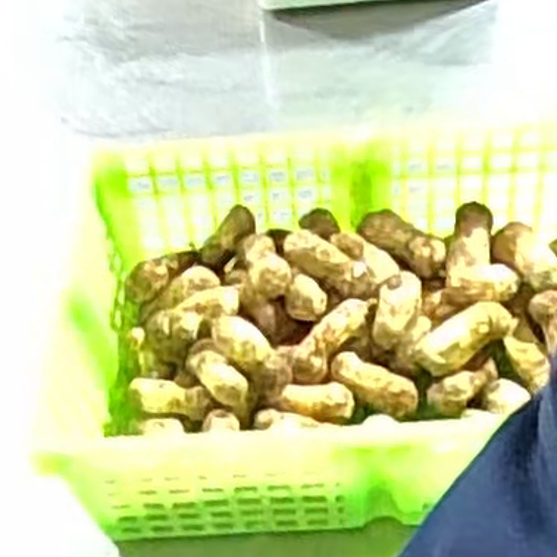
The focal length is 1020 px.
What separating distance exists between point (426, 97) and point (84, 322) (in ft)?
1.300

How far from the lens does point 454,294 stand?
594 millimetres

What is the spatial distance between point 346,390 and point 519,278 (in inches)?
4.82

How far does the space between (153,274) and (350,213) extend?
0.411 ft

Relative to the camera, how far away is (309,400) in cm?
57.8

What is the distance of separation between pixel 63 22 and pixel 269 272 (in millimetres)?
404

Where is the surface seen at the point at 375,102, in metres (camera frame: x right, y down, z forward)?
(0.080, -0.145, 0.831)

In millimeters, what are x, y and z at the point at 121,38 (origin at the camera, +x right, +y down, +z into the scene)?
(-135, -205, 868)

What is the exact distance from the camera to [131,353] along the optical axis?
2.060 ft

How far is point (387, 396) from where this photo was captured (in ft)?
1.905

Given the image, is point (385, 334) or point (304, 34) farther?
point (304, 34)

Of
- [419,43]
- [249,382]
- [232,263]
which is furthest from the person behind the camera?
[419,43]

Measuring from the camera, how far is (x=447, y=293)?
59.6 centimetres

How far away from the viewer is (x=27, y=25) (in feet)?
2.861

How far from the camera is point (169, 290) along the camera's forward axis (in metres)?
0.615

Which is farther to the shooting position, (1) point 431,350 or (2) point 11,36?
(2) point 11,36

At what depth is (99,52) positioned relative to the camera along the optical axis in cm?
85.9

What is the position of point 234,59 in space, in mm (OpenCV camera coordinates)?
(-37, -181, 838)

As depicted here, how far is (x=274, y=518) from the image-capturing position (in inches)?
21.98

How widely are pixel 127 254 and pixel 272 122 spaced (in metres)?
0.220

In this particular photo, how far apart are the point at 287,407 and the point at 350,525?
0.235ft

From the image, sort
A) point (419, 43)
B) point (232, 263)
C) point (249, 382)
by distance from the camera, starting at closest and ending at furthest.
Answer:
point (249, 382)
point (232, 263)
point (419, 43)

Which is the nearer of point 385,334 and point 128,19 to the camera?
point 385,334
